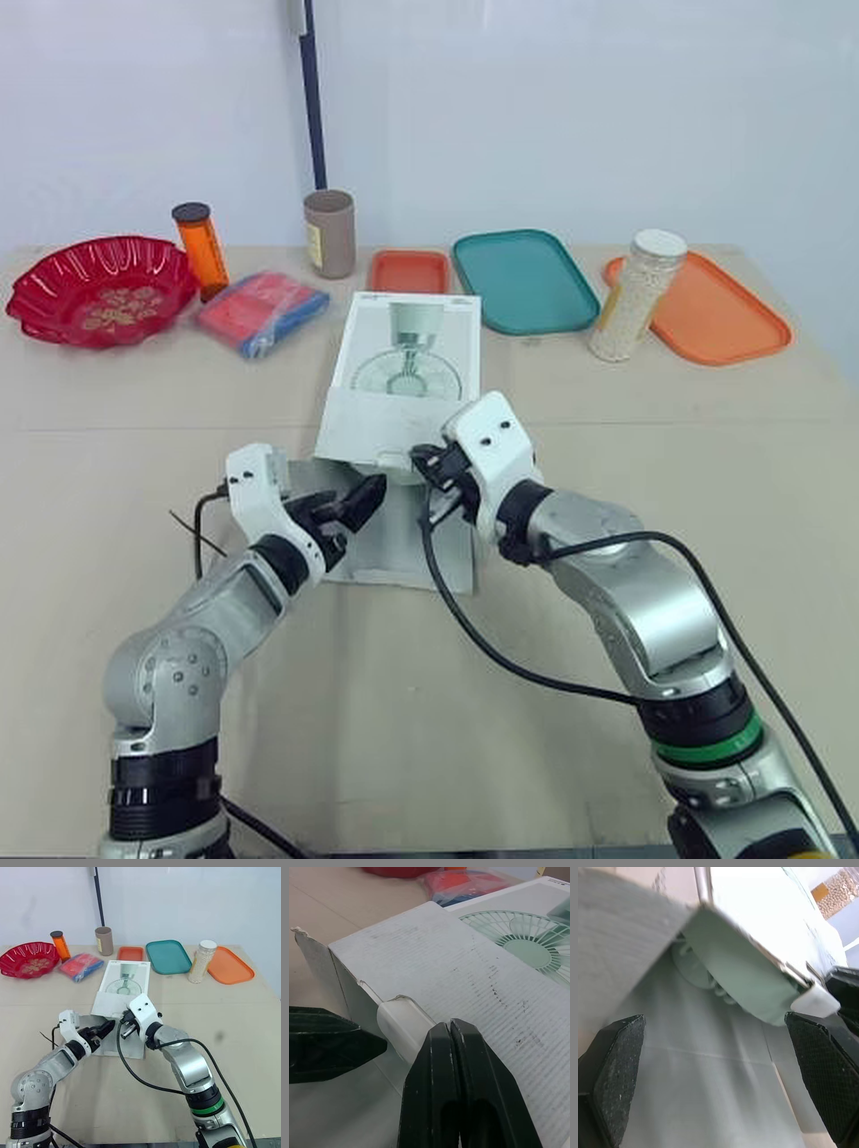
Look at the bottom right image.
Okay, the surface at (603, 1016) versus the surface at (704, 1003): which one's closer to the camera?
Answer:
the surface at (603, 1016)
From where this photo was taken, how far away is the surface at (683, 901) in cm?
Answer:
5.5cm
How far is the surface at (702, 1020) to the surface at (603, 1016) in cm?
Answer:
7.7cm
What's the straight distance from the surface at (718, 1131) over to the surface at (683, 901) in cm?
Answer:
12.2cm
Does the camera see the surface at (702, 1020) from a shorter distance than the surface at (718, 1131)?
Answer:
no
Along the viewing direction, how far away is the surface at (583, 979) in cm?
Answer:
6.8cm
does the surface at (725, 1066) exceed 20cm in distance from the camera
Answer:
no
